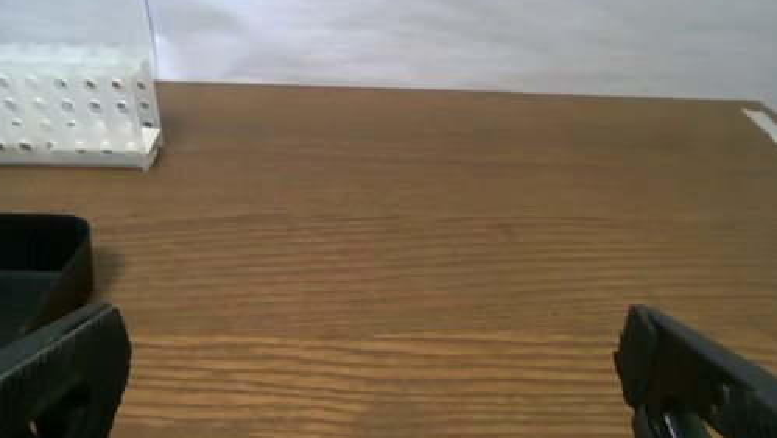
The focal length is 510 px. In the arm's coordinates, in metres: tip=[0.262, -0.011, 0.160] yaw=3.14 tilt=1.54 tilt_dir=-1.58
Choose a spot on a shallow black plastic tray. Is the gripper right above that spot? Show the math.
Shallow black plastic tray: pixel (16, 281)
Where the gripper would land: below the picture
Error right in the picture ≈ -0.224 m
Error up in the picture ≈ 0.176 m
Picture right, in the arm's axes = (cos(yaw), sin(yaw)) = (cos(3.14), sin(3.14)) = (-1.000, 0.002)
Picture up, in the arm's axes = (-sin(yaw), cos(yaw)) = (-0.002, -1.000)
Move = error right * picture right + error up * picture up = -0.224 * (-1.000, 0.002) + 0.176 * (-0.002, -1.000) = (0.224, -0.176) m
Goal = tip + move = (0.262, -0.011) + (0.224, -0.176) = (0.486, -0.187) m
Distance to move = sqrt(0.224^2 + (-0.176)^2) = 0.285 m
Lined up (within 0.02 m)? 0.285 >= 0.02, so no
